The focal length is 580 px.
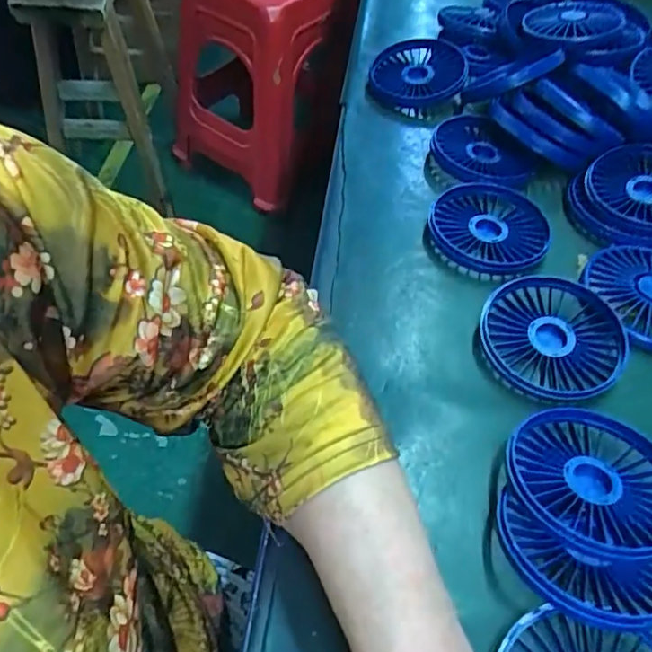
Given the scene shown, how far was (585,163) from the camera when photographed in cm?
47.2

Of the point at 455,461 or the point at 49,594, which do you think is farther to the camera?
the point at 455,461

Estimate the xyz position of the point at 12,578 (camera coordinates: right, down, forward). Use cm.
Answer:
(-9.9, 8.0, 17.9)

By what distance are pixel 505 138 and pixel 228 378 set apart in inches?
14.04

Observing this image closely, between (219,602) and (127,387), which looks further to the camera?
(219,602)

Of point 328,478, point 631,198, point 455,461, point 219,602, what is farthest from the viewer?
point 631,198

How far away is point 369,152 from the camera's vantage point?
1.650ft

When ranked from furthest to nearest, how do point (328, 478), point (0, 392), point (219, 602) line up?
point (219, 602) → point (328, 478) → point (0, 392)

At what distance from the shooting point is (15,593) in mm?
180

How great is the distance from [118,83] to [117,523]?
3.262ft

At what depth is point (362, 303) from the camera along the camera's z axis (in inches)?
15.68

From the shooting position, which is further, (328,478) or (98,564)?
(328,478)

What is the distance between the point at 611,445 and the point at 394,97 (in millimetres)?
360

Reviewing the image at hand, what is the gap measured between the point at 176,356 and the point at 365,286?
0.602 ft

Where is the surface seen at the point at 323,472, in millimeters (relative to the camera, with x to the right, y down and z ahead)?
(-1, 63, 247)

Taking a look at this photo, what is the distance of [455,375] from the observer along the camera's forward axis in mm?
370

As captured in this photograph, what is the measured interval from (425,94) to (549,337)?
28.1 centimetres

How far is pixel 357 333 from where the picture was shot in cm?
38.0

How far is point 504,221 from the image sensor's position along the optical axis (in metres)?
0.444

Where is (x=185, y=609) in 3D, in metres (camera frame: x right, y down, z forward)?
(-0.092, 0.185, 0.374)

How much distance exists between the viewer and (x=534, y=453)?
321mm

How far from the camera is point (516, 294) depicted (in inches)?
15.68

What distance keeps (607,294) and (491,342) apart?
9.7cm
